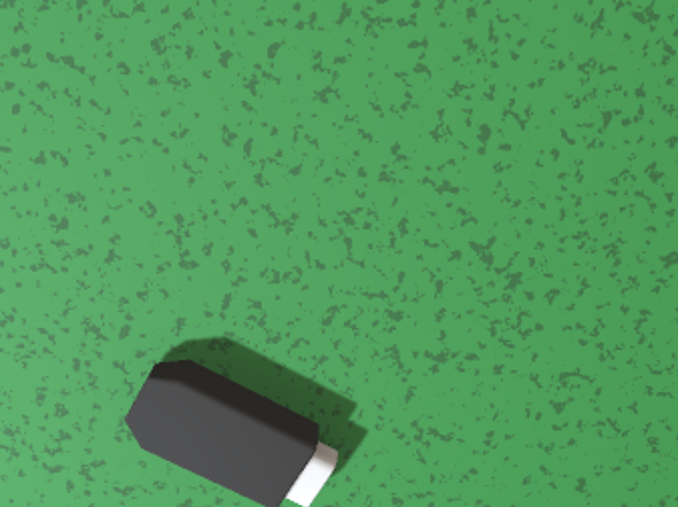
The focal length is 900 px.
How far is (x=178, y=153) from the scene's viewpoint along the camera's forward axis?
18.2 centimetres

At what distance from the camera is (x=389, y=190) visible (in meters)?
0.18

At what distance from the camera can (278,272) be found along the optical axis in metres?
0.19

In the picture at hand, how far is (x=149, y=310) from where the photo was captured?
7.68 inches

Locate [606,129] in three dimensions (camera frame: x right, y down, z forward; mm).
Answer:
(53, -25, 176)

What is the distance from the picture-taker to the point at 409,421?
20.2 centimetres

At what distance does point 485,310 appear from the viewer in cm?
19.1

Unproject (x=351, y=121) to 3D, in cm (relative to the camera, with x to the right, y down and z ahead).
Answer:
(0.2, -2.6, 17.8)

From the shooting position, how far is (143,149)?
0.18 m

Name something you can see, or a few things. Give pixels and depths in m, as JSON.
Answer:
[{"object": "plug", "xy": [230, 435], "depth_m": 0.193}]

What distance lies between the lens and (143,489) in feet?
0.70
